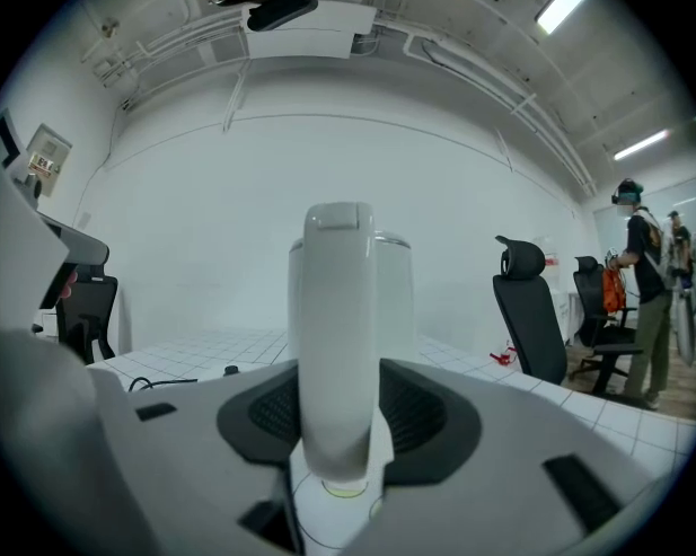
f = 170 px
<question>Does the surface at [426, 301] appear closer to the camera than the surface at [228, 308] in this picture?</question>
<answer>Nope</answer>
<question>Does the surface at [491, 165] appear closer to the camera than the surface at [197, 191] in this picture?</question>
<answer>Nope</answer>
<question>How far is the surface at [208, 270] from me, looking through this camera in cm?</question>
<answer>About 73.1 cm</answer>
<question>Depth to the surface at [417, 279], please. Report lengths in cm.</question>
<answer>About 90.2 cm</answer>
<question>Tell me the distance from the viewpoint to the surface at [191, 257]. Report lengths in cm.</question>
<answer>About 71.8 cm</answer>
